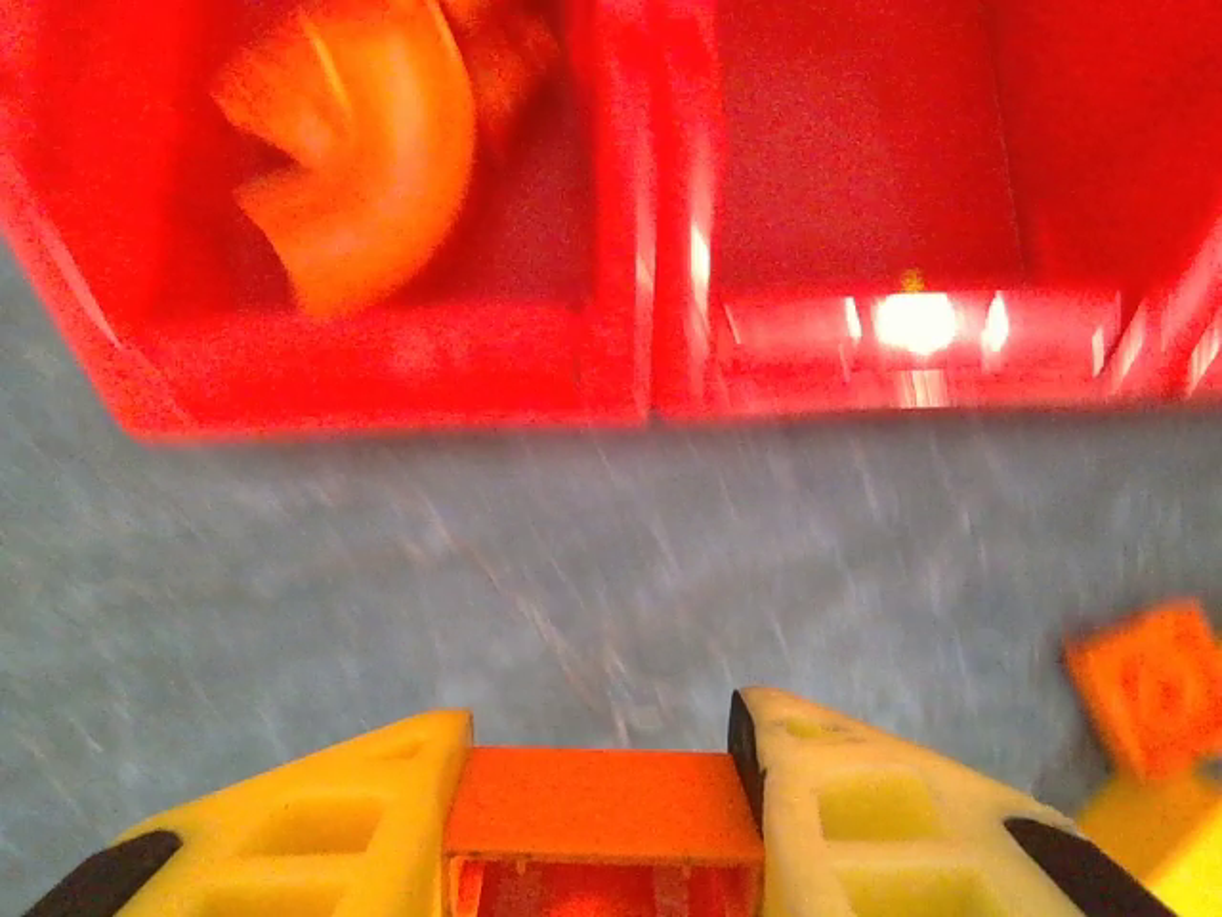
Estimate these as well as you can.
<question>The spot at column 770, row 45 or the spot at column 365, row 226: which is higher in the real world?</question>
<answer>The spot at column 365, row 226 is higher.</answer>
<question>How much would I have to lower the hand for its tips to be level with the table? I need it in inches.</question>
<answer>I'd estimate 4.0 in.</answer>
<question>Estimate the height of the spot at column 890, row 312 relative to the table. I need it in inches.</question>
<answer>It's 1.7 in up.</answer>
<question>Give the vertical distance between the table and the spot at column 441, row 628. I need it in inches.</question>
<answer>Its height is 0.0 in.</answer>
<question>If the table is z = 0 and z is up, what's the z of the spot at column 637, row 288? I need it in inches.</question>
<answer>Its height is 2.2 in.</answer>
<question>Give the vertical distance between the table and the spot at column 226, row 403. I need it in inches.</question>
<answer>Its height is 1.4 in.</answer>
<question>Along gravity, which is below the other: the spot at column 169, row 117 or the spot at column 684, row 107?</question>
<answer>The spot at column 169, row 117 is lower.</answer>
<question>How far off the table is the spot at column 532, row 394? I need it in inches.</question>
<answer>Its height is 1.3 in.</answer>
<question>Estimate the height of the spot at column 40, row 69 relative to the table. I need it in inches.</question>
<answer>It's 2.9 in up.</answer>
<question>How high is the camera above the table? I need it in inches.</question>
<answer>The camera is at 7.8 in.</answer>
